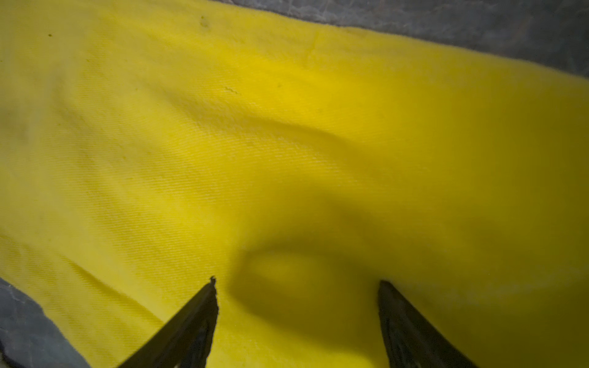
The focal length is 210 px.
The range from the camera to pixel column 429, row 232 is 3.4 in.
In this image, the depth of pixel column 524, row 90 is roughly 3.1 in.
Pixel column 524, row 90 lies at a distance from pixel column 429, row 232 of about 2.4 in.
The distance between the lens and pixel column 323, row 247 is 3.8 in.
Looking through the camera, pixel column 501, row 227 is about 3.2 in away.
The depth of pixel column 177, row 180 is 4.4 in.
The camera is separated from pixel column 523, row 120 by 3.1 in.
